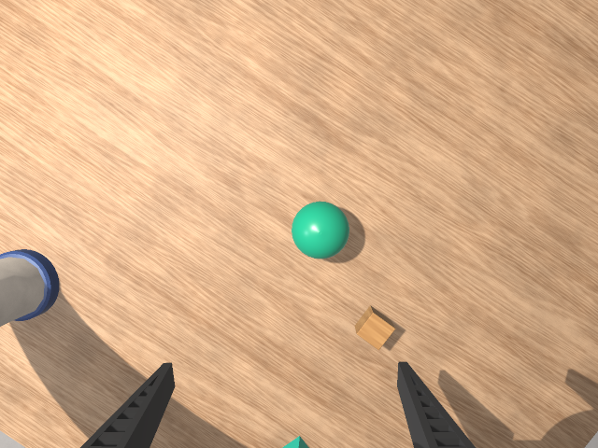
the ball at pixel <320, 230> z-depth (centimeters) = 45
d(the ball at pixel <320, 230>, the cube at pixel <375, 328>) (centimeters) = 14
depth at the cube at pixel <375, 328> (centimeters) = 49
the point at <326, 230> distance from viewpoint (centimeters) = 45
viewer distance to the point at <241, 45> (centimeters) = 51
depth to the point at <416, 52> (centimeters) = 50
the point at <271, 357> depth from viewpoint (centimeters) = 54
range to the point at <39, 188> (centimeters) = 54
